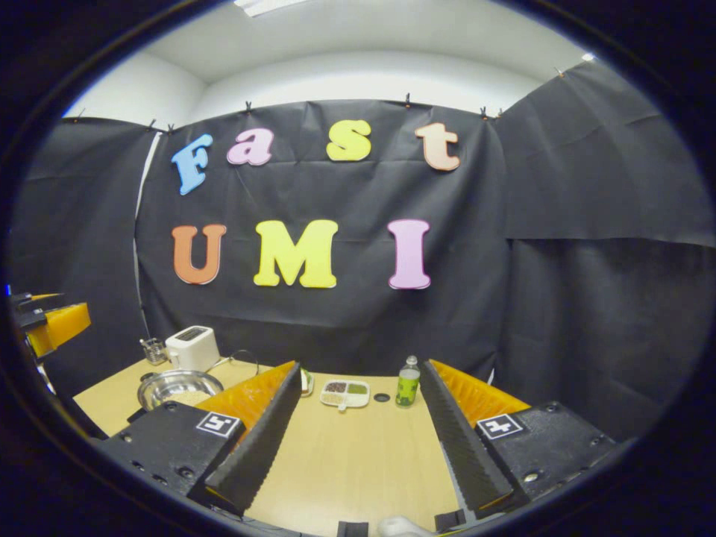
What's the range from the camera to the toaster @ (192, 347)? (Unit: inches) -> 26.4 inches.
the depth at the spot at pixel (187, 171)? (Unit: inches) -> 33.6 inches.
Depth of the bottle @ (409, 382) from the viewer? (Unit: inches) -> 23.0 inches.
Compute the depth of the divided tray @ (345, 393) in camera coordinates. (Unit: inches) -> 26.8 inches.
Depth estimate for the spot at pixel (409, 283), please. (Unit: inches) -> 36.8 inches.
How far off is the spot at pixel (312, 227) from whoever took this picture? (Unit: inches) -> 38.2 inches.
